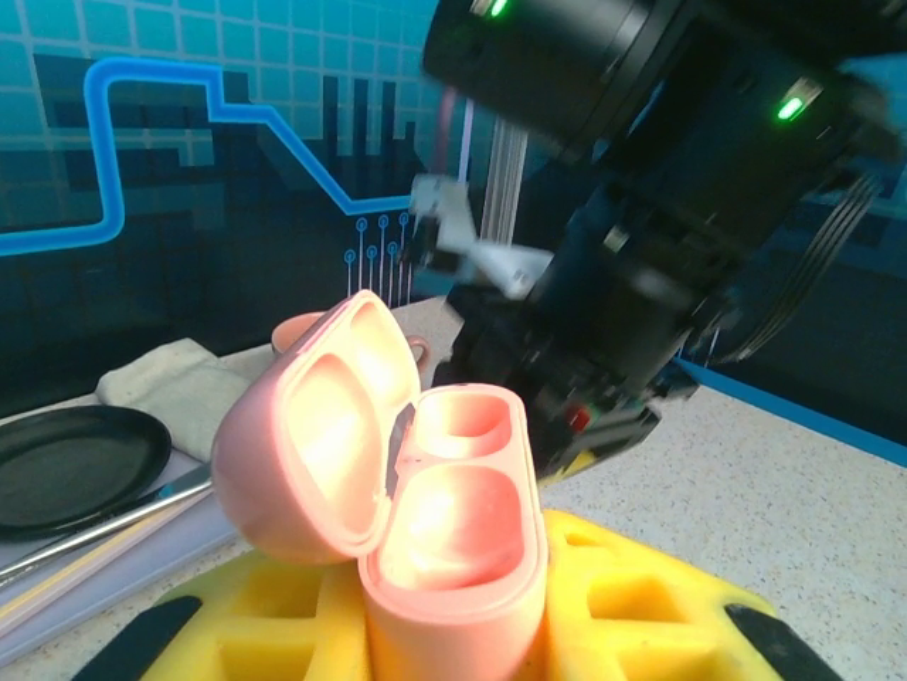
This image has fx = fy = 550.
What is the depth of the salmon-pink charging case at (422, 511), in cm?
6.1
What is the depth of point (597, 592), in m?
0.067
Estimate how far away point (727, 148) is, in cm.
15.5
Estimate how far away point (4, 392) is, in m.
0.476
